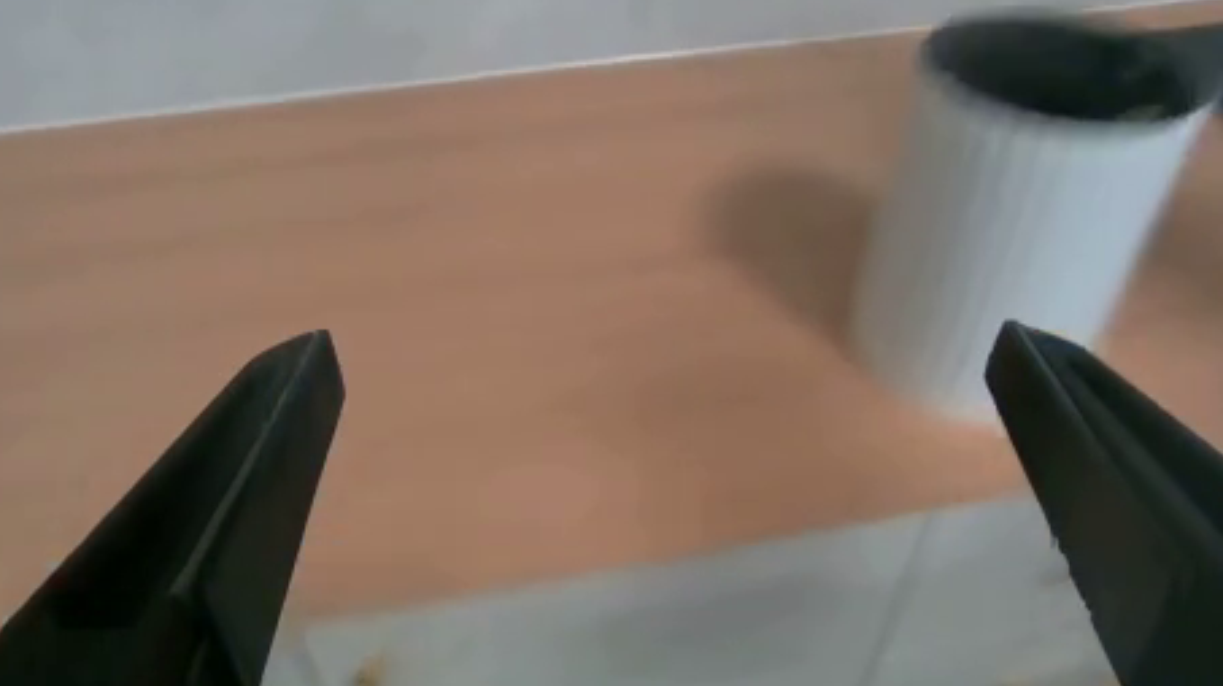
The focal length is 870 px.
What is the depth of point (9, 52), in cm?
79.1
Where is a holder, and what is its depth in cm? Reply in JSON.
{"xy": [1000, 239], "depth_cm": 44.6}
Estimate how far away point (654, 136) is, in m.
0.801
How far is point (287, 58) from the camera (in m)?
0.848
